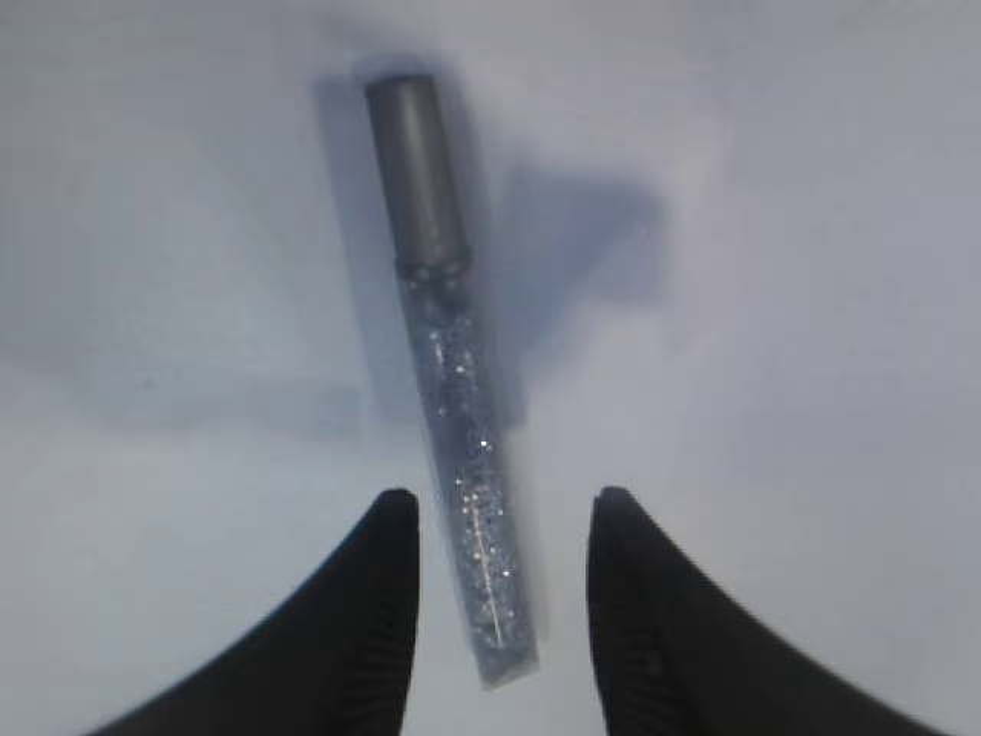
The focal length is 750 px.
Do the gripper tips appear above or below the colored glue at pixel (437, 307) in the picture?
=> below
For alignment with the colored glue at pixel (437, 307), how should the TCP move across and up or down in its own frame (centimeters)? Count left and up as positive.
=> 1.2, 3.0
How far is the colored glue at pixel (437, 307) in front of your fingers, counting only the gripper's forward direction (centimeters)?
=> 2.8
